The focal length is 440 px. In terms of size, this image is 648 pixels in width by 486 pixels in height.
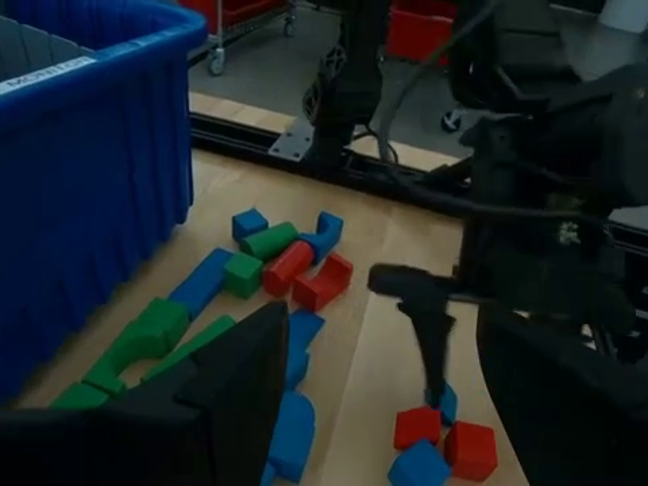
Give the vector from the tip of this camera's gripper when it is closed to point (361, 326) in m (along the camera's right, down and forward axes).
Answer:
(0.021, 0.062, 0.324)

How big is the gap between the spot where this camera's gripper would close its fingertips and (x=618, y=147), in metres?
0.19

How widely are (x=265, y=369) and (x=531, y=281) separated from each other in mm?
217

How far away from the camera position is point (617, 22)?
4.84m

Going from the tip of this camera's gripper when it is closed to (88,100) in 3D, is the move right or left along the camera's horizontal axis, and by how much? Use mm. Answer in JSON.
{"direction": "left", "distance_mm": 165}

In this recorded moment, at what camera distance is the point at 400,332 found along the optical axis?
432 millimetres

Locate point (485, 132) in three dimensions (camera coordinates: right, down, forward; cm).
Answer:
(11.5, -7.9, 30.6)

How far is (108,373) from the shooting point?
32.7cm

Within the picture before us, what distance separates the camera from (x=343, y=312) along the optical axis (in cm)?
44.4

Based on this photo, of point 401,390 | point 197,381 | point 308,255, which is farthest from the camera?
point 308,255

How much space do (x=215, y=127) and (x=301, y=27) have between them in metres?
3.74

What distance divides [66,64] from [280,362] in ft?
0.82

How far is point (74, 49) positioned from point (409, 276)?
298mm

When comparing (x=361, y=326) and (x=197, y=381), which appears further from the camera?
(x=361, y=326)

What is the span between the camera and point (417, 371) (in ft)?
1.31

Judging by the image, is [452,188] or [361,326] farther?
[452,188]

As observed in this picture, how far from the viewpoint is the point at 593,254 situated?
25.0cm

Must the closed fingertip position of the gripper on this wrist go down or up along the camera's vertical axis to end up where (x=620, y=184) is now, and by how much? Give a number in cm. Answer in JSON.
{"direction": "up", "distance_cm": 5.1}

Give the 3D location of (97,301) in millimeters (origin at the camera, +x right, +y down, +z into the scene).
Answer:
(-190, 50, 376)

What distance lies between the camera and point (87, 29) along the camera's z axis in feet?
1.36

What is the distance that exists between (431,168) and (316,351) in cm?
40.3

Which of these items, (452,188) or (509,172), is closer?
(509,172)

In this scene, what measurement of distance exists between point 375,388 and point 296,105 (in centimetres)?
246.9

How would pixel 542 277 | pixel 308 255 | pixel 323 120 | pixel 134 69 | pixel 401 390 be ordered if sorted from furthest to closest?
pixel 323 120 → pixel 308 255 → pixel 401 390 → pixel 134 69 → pixel 542 277

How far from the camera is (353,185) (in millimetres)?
618

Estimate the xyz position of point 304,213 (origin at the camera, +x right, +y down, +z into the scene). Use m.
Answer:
(-0.024, -0.037, 0.565)

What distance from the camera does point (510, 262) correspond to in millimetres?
272
